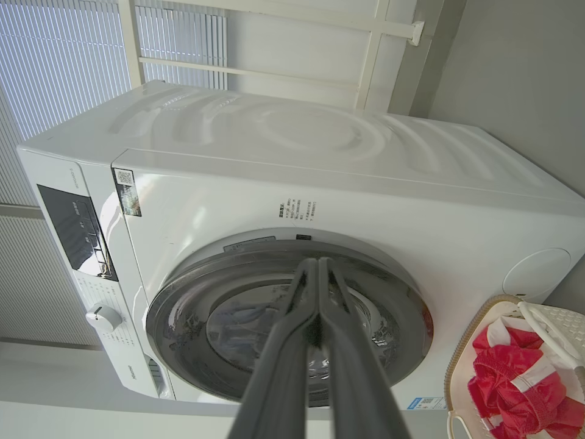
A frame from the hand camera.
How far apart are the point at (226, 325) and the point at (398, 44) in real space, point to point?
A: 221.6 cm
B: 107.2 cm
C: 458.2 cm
B: 107.2 cm

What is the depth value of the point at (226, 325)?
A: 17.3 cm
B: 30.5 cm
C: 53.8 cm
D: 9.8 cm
C: 53.8 cm

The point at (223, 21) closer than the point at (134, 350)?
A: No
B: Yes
A: No

